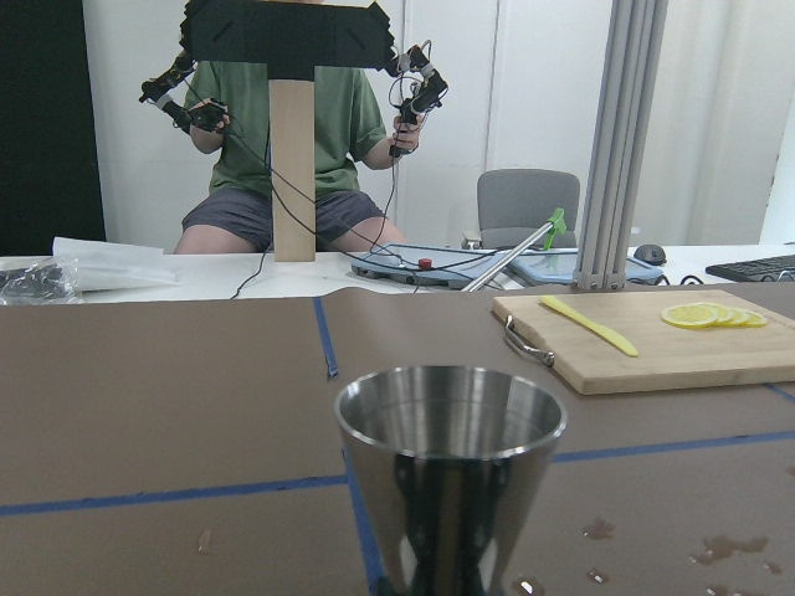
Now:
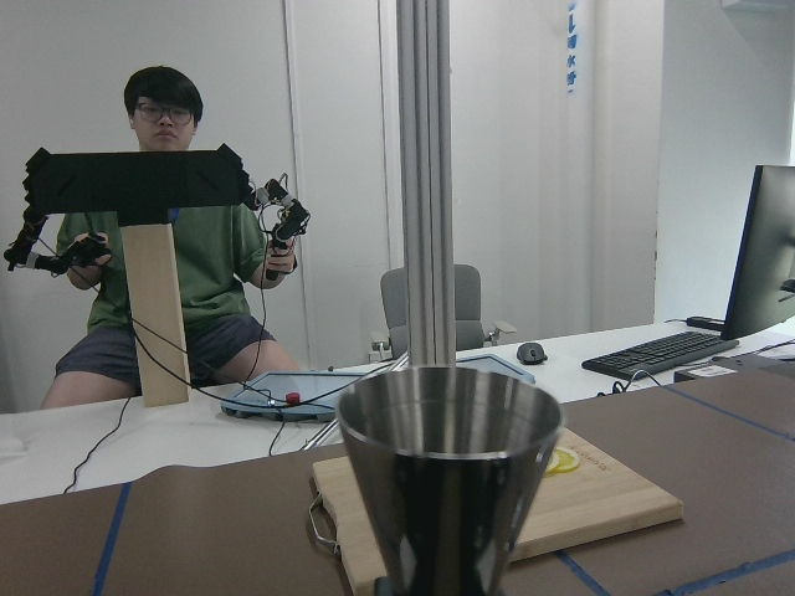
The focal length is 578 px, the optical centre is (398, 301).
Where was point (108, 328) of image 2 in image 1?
[232, 190]
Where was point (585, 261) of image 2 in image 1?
[691, 182]
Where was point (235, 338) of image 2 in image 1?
[352, 211]
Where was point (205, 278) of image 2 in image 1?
[323, 152]
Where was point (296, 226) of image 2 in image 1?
[433, 98]
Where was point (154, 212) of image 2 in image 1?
[302, 68]
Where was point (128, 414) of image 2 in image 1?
[265, 264]
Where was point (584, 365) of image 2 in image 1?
[708, 270]
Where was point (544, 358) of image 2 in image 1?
[664, 260]
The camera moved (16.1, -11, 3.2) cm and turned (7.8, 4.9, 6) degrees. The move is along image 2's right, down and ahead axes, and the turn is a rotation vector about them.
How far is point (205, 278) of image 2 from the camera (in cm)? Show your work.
In image 1: (323, 152)
Lens distortion: small
Without the rotation = (323, 152) rotated by (-7.8, -4.9, -6) degrees = (263, 243)
Shift in x = 263 - 205 = 58 px
Pixels from centre = 263 - 398 = -135 px
Depth = (focal length * move right - pixels from centre * move ahead) / shift = (578 * 16.1 - (-135) * 3.2) / 58 = (9305.8 - (-432)) / 58 = 9737.8 / 58 = 167.9 cm
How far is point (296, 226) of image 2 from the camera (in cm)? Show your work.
In image 1: (433, 98)
Lens distortion: small
Without the rotation = (433, 98) rotated by (-7.8, -4.9, -6) degrees = (367, 183)
Shift in x = 367 - 296 = 71 px
Pixels from centre = 367 - 398 = -31 px
Depth = (focal length * move right - pixels from centre * move ahead) / shift = (578 * 16.1 - (-31) * 3.2) / 71 = (9305.8 - (-99.2)) / 71 = 9405 / 71 = 132.5 cm
